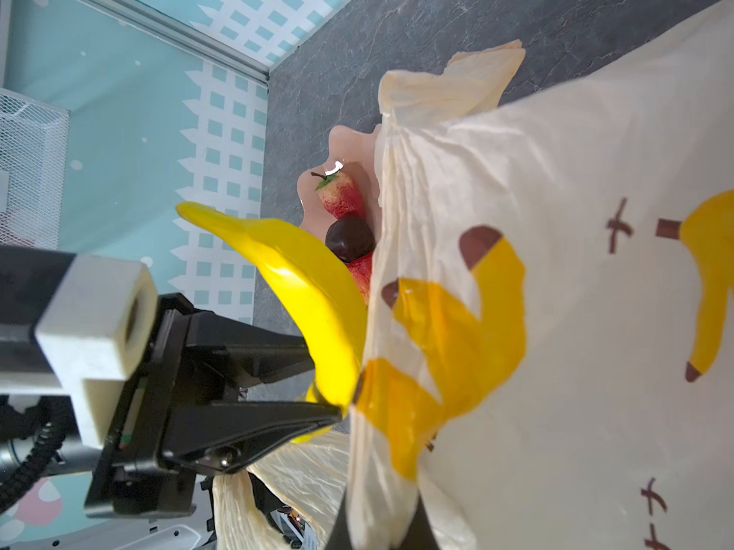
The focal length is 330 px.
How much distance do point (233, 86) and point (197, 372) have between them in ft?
2.584

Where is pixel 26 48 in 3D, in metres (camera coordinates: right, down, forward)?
(-0.564, -0.353, 0.570)

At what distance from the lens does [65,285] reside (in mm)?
118

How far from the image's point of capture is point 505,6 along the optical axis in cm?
32.7

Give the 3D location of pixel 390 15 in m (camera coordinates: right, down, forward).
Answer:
(0.035, -0.343, 0.457)

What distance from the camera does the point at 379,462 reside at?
78 millimetres

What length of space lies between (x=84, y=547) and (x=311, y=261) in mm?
462

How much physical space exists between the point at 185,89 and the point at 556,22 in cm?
72.6

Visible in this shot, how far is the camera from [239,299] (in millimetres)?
816

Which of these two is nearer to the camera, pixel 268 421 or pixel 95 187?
pixel 268 421

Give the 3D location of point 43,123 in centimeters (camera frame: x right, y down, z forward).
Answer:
(-48.7, -21.5, 52.0)

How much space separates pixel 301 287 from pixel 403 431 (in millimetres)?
78

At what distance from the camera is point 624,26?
24.7 cm

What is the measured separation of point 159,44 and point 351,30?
434 millimetres

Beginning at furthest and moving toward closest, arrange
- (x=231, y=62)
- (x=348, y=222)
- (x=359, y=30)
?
1. (x=231, y=62)
2. (x=359, y=30)
3. (x=348, y=222)

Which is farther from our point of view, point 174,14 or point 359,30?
point 174,14

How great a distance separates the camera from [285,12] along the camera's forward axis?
2.054 feet

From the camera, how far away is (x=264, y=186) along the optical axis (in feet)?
2.475

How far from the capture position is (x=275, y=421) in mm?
161

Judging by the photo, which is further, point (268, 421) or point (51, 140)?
point (51, 140)

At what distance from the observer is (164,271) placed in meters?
0.713

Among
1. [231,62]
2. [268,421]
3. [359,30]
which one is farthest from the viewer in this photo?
[231,62]

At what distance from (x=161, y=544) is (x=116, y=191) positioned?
1.857ft
